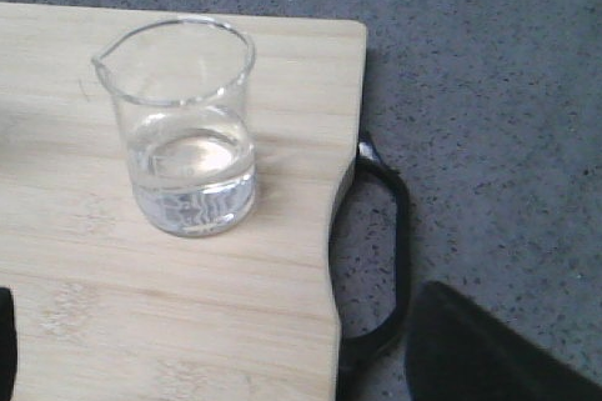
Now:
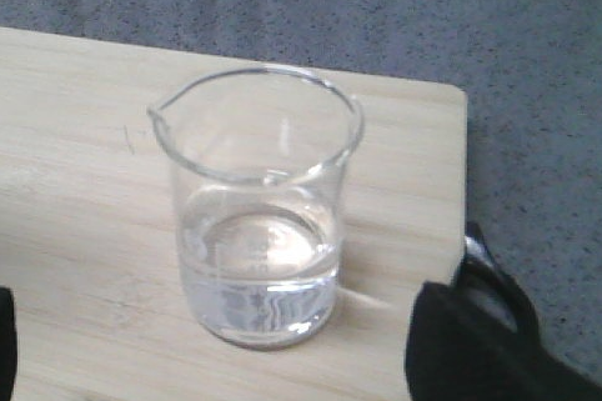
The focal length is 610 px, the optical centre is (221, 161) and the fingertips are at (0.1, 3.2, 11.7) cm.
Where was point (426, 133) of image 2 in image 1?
[331, 63]
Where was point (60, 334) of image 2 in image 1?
[42, 242]
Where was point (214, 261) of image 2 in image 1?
[153, 170]
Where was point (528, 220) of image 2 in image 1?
[415, 126]
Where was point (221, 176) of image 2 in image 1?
[153, 103]
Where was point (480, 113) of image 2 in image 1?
[383, 42]
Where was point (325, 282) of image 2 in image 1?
[243, 182]
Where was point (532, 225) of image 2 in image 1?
[418, 130]
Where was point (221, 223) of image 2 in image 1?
[162, 147]
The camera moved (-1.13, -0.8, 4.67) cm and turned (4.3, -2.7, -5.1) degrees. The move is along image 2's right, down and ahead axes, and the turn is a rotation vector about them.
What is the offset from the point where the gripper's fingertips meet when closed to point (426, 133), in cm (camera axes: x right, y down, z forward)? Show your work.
Same point in image 1: (331, 63)
Lens distortion: small
Without the rotation = (331, 63) rotated by (-4.3, 2.7, 5.1) degrees = (366, 120)
Shift in x = 366 − 426 = -60 px
Pixels from centre = 366 − 221 = 145 px
Depth = (focal length × move right − pixels from centre × move ahead) / shift = (610 × (-1.13) − 145 × 4.67) / (-60) = (-689.3 − 677.15) / (-60) = -1366.45 / (-60) = 22.8 cm
Right of the camera = (x − centre x) × depth / focal length = (426 − 221) × 22.8 / 610 = 7.7 cm
Down from the camera = (y − centre y) × depth / focal length = (133 − 161) × 22.8 / 610 = -1.0 cm
Offset = (right, down, depth) − fingertips = (7.7, -1.0, 22.8) − (0.1, 3.2, 11.7) = (7.6, -4.2, 11.1) cm
Between the fingers? no
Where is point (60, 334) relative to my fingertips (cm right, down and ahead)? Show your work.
Same point in image 1: (42, 242)
Lens distortion: small
Without the rotation = (42, 242) rotated by (-4.3, 2.7, 5.1) degrees = (62, 273)
Shift in y = 273 − 334 = -61 px
Pixels from centre = 273 − 161 = 112 px
Depth = (focal length × move down − pixels from centre × move ahead) / shift = (610 × (-0.8) − 112 × 4.67) / (-61) = (-488 − 523.04) / (-61) = -1011.04 / (-61) = 16.6 cm
Right of the camera = (x − centre x) × depth / focal length = (60 − 221) × 16.6 / 610 = -4.4 cm
Down from the camera = (y − centre y) × depth / focal length = (334 − 161) × 16.6 / 610 = 4.7 cm
Offset = (right, down, depth) − fingertips = (-4.4, 4.7, 16.6) − (0.1, 3.2, 11.7) = (-4.5, 1.5, 4.9) cm
Between the fingers? no
